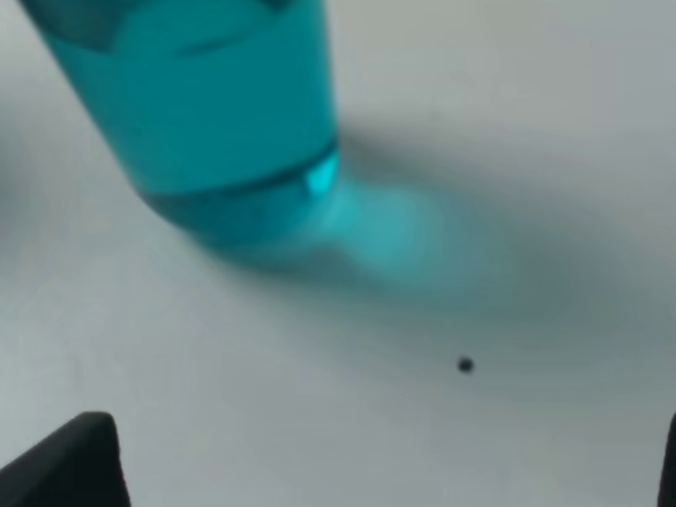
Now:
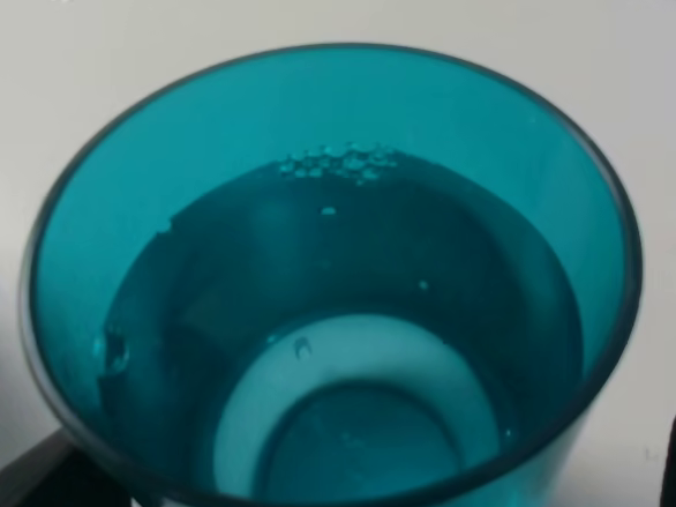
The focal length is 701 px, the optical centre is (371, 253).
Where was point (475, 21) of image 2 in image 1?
out of view
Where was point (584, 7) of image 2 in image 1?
out of view
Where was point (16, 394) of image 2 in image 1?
out of view
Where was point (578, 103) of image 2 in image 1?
out of view
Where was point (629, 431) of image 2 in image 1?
[432, 118]
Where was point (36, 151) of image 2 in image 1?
out of view
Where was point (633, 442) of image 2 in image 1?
[435, 125]
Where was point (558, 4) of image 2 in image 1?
out of view
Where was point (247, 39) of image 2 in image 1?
out of view
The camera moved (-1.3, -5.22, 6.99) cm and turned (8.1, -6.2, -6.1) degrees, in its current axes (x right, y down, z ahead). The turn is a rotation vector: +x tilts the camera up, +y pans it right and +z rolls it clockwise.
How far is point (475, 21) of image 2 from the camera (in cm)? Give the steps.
Match in image 1: out of view, so can't triangulate
Depth by eye ≈ 27.8 cm
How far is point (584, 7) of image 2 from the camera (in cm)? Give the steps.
Match in image 1: out of view, so can't triangulate
Depth by eye ≈ 28.0 cm
